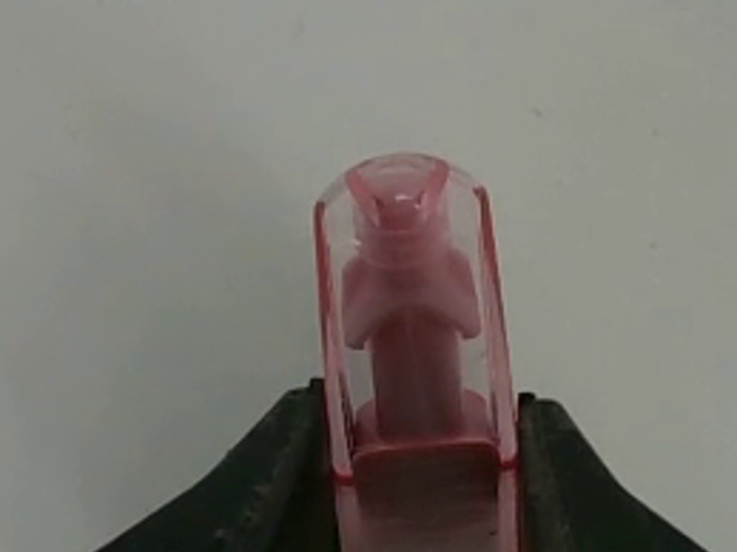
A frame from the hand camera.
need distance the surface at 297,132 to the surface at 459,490 Around 0.200 meters.
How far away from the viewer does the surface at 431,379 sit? Around 0.136 meters.
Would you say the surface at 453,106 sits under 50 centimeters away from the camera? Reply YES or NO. YES.
